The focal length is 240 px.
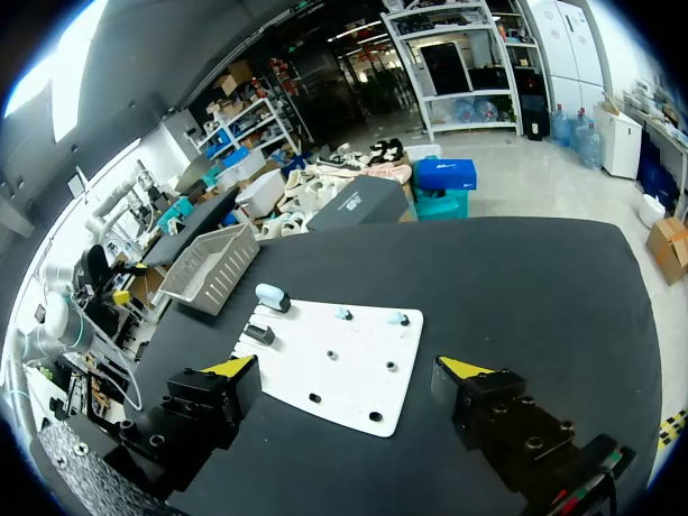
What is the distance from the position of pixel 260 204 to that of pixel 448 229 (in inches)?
64.71

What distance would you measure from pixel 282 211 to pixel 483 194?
1449 mm

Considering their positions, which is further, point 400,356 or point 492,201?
point 492,201

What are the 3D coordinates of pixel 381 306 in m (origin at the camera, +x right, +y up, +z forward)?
(0.051, -0.067, 0.319)

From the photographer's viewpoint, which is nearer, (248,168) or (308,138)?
(248,168)

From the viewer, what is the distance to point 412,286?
32.0 centimetres

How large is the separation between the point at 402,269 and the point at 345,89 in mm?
4650

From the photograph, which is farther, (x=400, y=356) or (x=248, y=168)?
(x=248, y=168)

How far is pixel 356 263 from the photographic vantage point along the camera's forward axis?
1.320 feet

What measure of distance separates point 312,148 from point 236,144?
1395mm

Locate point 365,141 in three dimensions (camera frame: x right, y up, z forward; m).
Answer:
(0.326, 1.827, 3.389)

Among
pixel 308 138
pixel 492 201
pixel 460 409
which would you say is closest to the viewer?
pixel 460 409

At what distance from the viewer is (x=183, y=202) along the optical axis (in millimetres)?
1798

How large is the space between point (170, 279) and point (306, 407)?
66.9 cm

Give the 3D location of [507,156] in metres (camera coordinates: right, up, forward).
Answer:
(1.601, 1.036, 1.772)

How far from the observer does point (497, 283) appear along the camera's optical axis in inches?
10.30

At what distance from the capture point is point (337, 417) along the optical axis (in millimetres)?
222

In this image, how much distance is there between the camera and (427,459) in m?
0.158

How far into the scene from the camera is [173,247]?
1273mm

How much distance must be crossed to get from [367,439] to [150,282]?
11.081ft

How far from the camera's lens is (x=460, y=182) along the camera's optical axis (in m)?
1.118

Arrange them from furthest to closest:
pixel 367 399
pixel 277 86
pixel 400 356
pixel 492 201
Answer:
pixel 277 86, pixel 492 201, pixel 400 356, pixel 367 399

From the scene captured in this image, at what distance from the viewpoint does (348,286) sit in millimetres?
372
